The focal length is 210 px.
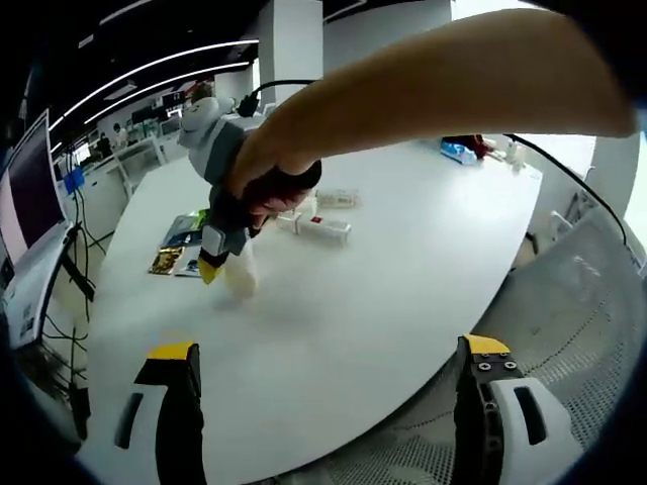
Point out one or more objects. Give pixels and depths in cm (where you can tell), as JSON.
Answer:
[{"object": "mesh chair", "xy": [576, 333]}, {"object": "white bottle", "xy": [241, 278], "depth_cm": 23.7}, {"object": "monitor", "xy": [30, 192]}]

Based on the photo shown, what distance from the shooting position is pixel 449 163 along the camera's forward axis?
0.682 meters

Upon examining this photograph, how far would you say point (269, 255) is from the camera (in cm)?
31.0

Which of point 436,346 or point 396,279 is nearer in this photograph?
point 436,346

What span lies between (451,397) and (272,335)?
0.202 m

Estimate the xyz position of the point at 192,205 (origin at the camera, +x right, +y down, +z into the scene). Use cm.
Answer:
(-32.7, -9.0, 43.7)

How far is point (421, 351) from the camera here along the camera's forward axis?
0.194 meters

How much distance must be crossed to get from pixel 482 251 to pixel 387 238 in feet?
0.603

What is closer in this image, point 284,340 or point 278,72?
point 284,340

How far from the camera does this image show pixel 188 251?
1.032ft

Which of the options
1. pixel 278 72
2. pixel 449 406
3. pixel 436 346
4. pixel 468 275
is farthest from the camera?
pixel 278 72

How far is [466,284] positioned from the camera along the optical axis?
25.8 cm

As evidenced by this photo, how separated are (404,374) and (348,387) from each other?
58 mm

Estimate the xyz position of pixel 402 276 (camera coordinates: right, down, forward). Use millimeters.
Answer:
(101, 45, 276)

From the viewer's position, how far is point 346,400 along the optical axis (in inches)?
6.27

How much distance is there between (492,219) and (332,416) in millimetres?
499

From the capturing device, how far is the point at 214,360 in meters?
0.183

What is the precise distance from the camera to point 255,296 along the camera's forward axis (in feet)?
0.827
